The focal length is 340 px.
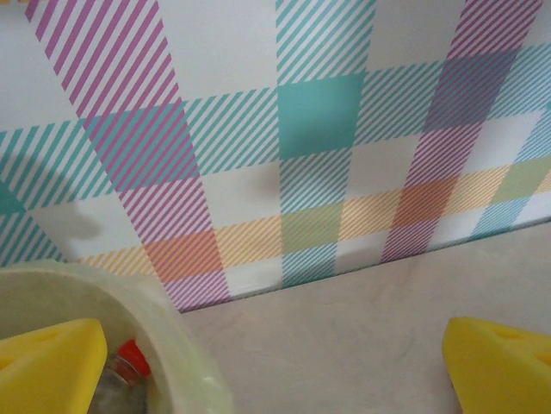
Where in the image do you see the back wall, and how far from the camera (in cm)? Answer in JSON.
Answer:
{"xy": [284, 155], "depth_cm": 37.0}

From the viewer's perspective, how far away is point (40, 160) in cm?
30.2

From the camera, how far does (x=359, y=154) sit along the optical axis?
0.398 m

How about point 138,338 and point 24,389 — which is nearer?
point 24,389

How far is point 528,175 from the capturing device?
519mm

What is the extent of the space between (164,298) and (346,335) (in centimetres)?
34.5

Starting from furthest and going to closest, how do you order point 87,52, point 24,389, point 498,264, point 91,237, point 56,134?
point 498,264
point 91,237
point 56,134
point 87,52
point 24,389

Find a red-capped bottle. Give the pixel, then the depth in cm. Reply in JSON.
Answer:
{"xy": [131, 358], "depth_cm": 24.4}

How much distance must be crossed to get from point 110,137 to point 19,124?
69 mm

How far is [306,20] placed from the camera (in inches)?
10.86

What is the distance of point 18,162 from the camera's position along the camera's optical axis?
298 mm

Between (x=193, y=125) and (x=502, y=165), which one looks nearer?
(x=193, y=125)

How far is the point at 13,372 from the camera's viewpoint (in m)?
0.063

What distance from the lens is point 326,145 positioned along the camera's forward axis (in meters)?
0.376

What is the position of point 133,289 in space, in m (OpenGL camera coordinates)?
(-0.088, -0.052, -0.216)

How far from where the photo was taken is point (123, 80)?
273mm

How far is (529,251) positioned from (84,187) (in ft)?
2.245

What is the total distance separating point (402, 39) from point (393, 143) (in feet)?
0.404

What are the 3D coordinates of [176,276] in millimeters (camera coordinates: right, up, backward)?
(-132, -95, -470)
